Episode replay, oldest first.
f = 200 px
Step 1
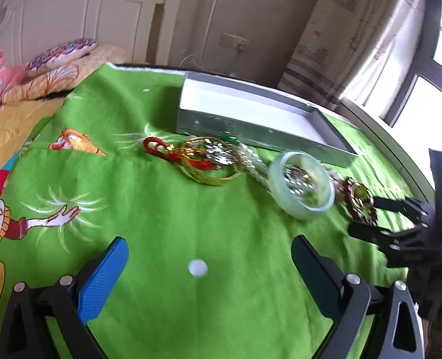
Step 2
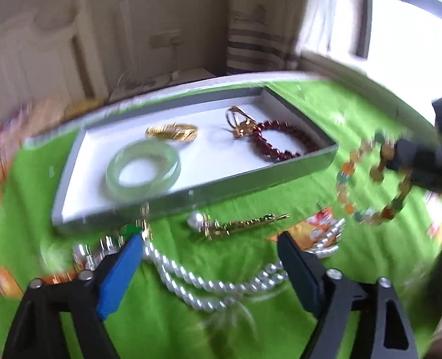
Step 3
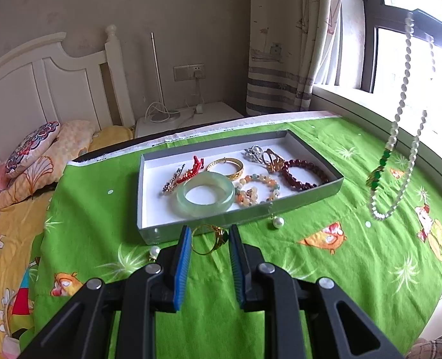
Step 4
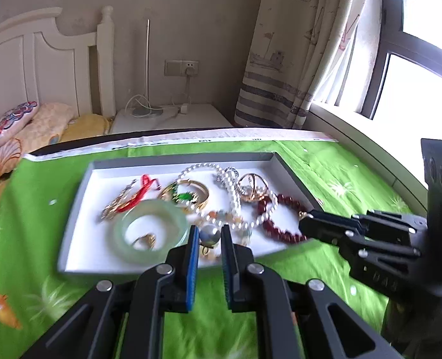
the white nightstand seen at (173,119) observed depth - 81.4 cm.
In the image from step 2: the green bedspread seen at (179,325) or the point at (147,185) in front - The green bedspread seen at (179,325).
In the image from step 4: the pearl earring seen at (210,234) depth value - 12.3 cm.
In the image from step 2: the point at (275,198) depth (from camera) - 17.6 cm.
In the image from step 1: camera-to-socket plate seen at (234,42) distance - 92.9 cm.
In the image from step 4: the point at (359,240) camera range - 11.3 cm.
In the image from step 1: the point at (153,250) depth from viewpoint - 12.3 cm.
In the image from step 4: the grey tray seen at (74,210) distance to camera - 17.0 cm.
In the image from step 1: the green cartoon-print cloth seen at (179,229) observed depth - 14.0 cm.
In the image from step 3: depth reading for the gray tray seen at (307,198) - 25.1 cm.
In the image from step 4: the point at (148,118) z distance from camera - 80.7 cm.
